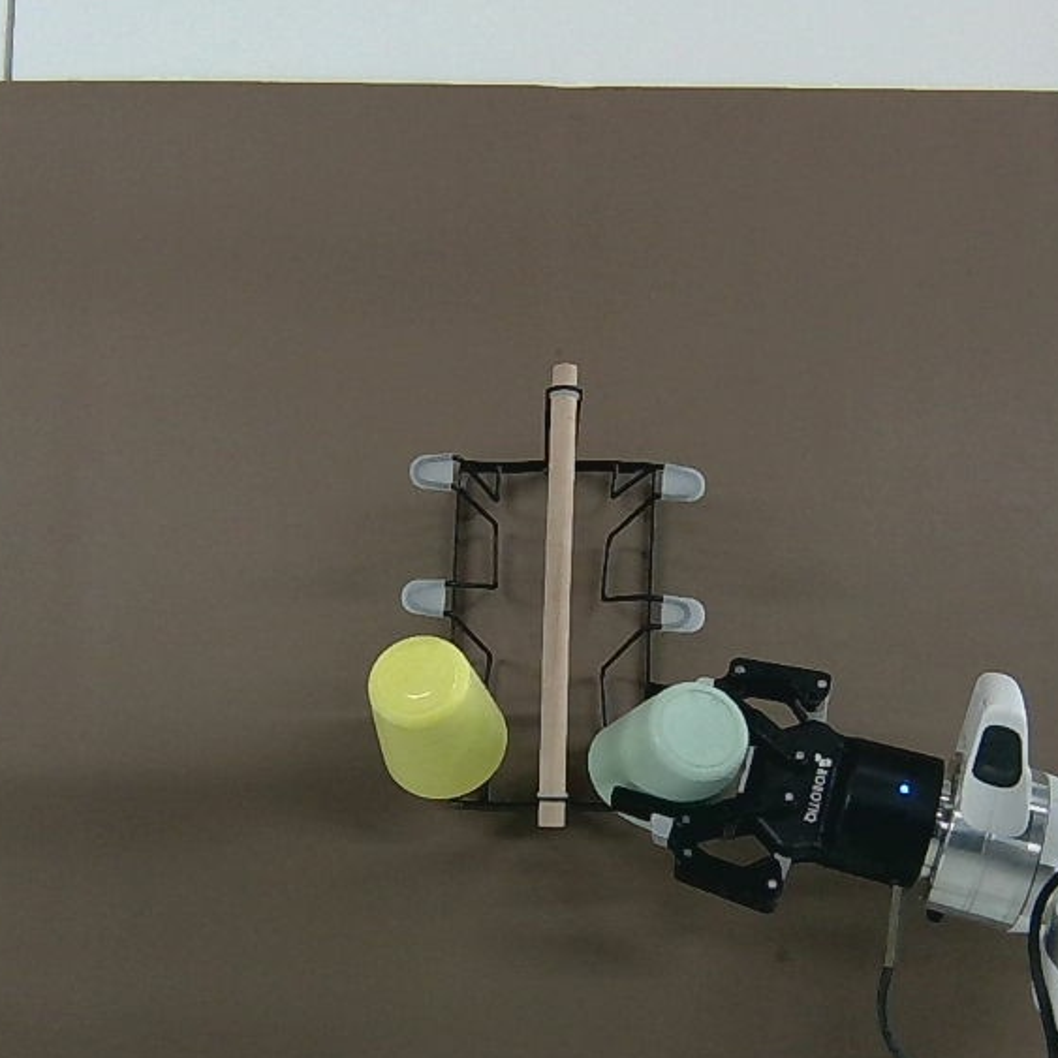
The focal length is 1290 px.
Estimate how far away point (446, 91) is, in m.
0.90
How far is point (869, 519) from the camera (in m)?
0.87
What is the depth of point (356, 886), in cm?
84.1
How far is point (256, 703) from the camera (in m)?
0.85
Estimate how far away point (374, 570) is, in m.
0.87
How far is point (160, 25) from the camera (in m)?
0.91
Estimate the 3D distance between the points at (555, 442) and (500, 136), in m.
0.32
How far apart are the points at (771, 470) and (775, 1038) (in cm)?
37.3
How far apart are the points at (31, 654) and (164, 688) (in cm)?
9.1
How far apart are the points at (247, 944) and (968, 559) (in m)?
0.54
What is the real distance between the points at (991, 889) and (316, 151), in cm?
64.7
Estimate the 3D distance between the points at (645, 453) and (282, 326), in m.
0.27
